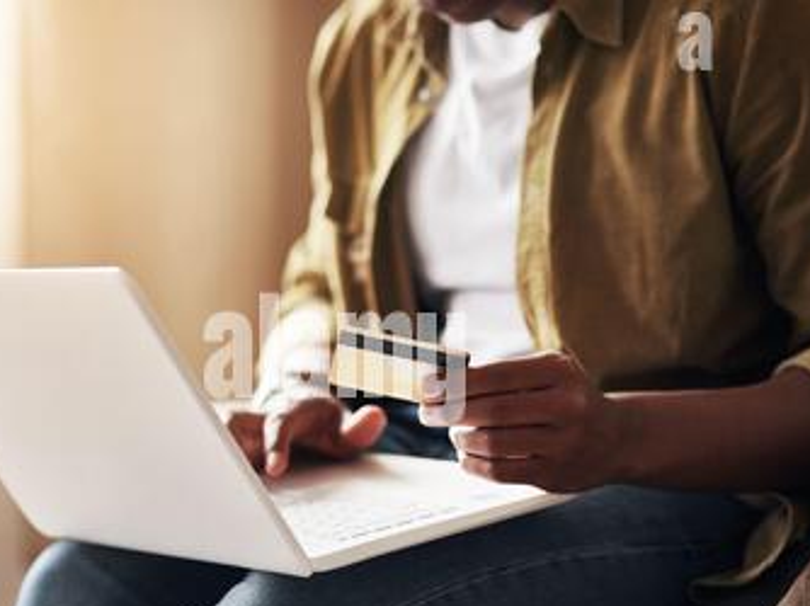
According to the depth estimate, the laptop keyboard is 140 cm from the camera.
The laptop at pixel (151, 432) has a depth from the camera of 131 cm.
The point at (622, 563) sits 143 cm from the camera.
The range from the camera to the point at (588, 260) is 158 cm.
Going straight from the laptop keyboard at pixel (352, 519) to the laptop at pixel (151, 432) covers 16 cm.
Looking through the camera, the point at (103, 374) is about 129 cm away.
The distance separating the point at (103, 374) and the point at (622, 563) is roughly 36 cm.
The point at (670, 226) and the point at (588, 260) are 7 cm apart.
